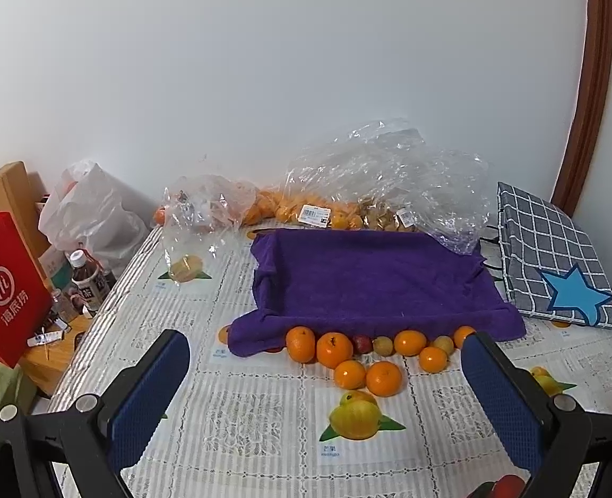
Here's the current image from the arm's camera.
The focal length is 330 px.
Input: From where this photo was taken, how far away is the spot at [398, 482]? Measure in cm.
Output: Roughly 23.9 cm from the viewpoint.
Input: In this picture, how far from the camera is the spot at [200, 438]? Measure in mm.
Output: Its depth is about 277 mm.
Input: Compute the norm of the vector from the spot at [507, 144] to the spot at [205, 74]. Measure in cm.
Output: 67.8 cm
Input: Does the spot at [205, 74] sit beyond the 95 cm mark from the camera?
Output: no
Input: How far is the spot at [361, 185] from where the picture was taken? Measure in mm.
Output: I'd estimate 631 mm.
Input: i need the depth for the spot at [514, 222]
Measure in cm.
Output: Depth: 53.1 cm.
